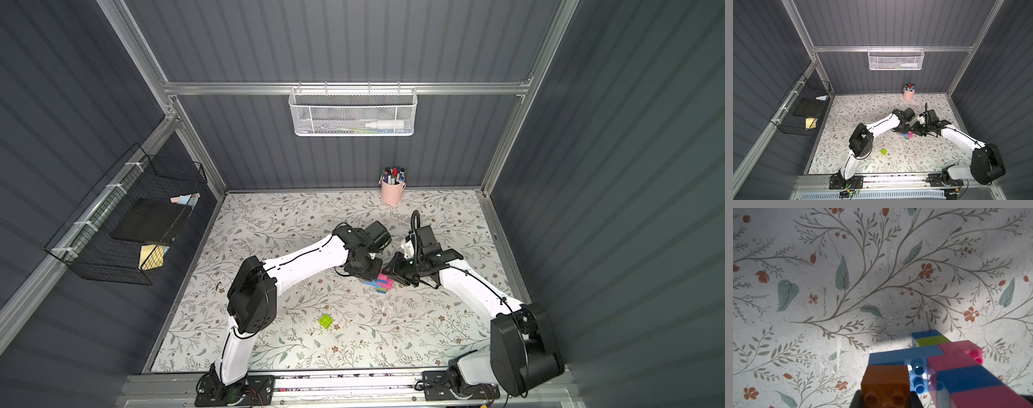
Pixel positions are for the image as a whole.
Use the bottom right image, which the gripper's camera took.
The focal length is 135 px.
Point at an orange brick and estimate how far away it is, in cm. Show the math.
Location: (885, 384)
Opposite edges: (862, 397), (909, 397)
Size in the image = 909 - 862 = 47 px
Actual size ~ 2.9 cm
Distance from the camera = focal length * actual size / size in the image = 135 * 2.9 / 47 = 8.3 cm
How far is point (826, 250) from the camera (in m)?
0.134
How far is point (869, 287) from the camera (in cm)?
14.6
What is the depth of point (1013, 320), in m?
0.174
